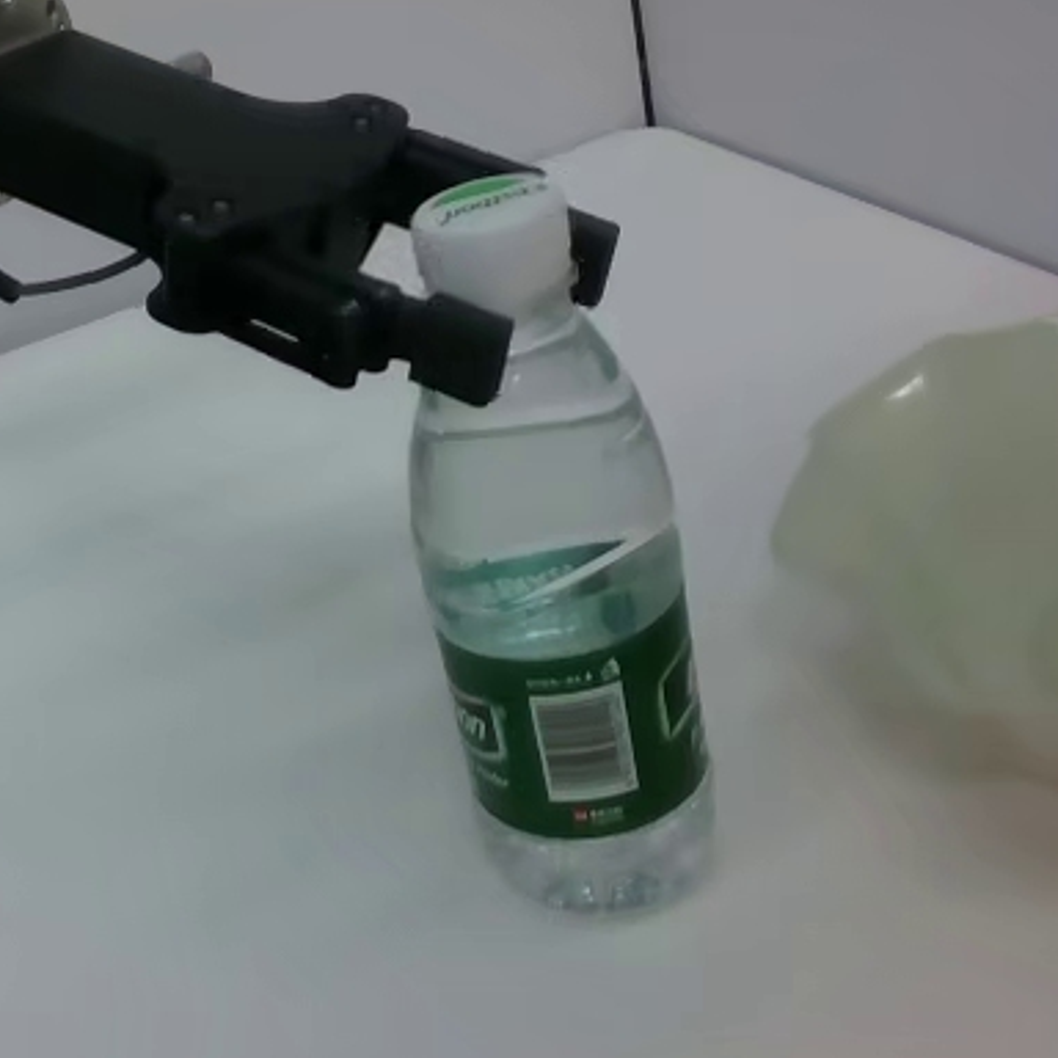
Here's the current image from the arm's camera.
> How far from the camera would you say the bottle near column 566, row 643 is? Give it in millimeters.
374 millimeters
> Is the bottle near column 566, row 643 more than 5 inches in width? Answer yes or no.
No
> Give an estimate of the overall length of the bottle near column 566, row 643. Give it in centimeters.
17.8 centimeters
